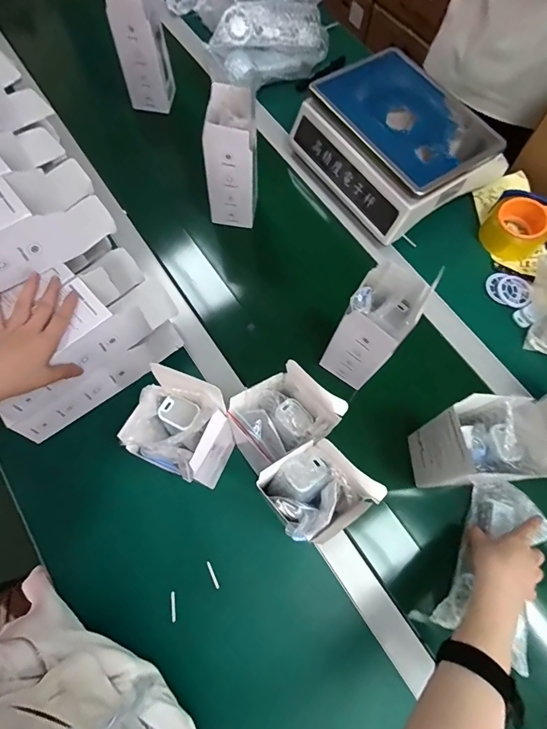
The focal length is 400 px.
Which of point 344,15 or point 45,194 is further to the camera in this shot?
point 344,15

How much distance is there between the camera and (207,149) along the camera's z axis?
22.07 inches

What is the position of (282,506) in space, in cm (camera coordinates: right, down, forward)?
(0.8, 14.1, 39.8)

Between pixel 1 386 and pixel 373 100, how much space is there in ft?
2.204

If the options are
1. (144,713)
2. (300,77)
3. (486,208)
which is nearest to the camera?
(144,713)

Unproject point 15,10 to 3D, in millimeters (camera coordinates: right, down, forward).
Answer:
(-687, -944, 1067)

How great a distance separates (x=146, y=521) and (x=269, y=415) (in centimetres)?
26.1

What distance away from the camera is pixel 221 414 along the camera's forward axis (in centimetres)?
40.1

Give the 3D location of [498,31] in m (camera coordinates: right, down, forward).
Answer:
(0.399, -0.592, 0.711)

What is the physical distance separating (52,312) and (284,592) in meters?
0.449

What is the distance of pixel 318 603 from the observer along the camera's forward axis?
50.6 centimetres

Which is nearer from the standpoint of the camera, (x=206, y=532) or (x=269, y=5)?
(x=206, y=532)

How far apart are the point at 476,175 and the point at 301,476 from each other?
0.575 m

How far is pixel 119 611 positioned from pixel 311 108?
0.804 metres

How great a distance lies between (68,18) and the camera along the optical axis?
3.830 ft

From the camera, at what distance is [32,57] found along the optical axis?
1173 millimetres

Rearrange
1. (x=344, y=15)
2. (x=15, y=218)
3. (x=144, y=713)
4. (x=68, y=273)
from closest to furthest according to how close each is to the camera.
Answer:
(x=144, y=713)
(x=15, y=218)
(x=68, y=273)
(x=344, y=15)

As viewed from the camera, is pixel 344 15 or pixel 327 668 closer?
pixel 327 668

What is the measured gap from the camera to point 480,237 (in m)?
0.712

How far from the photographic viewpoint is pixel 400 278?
0.459 m

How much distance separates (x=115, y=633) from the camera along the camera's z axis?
0.489 metres

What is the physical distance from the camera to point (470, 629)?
38.9 centimetres

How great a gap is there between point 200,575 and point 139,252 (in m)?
0.522
